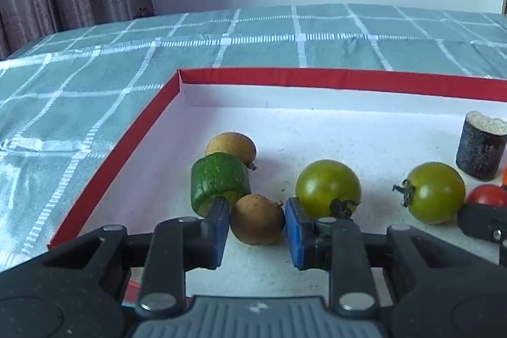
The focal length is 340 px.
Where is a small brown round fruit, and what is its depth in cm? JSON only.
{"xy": [256, 216], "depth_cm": 14.1}
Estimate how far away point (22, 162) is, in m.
0.236
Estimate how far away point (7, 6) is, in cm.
62.1
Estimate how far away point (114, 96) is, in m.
0.321
